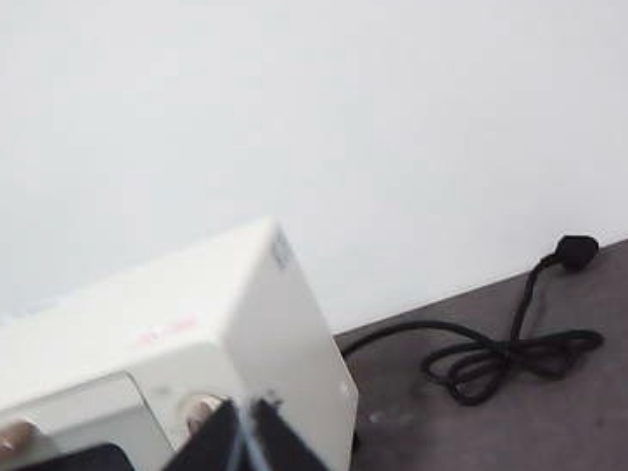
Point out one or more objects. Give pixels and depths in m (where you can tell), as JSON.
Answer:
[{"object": "cord", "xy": [511, 348]}, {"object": "oven", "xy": [97, 409], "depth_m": 0.468}]

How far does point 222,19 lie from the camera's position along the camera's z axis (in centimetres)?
76.6

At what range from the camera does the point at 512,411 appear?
626 mm

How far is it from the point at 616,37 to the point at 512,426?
1.245 feet

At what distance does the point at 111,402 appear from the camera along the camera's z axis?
465 mm

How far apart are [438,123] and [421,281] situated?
172 mm

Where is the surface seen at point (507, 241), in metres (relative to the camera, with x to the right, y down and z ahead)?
(0.200, 0.007, 0.832)

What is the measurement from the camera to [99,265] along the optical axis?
0.868 m

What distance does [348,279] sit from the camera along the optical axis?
85.9 cm

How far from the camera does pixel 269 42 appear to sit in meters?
0.771

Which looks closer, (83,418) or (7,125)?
(83,418)

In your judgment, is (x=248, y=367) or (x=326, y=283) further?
(x=326, y=283)

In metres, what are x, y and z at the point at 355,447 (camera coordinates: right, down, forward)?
(0.035, 0.180, 0.659)

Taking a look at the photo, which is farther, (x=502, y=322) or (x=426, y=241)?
(x=426, y=241)

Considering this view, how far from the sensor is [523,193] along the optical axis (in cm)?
81.2

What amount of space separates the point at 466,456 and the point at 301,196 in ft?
1.105

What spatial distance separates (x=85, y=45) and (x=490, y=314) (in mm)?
485

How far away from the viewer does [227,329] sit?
0.464 meters
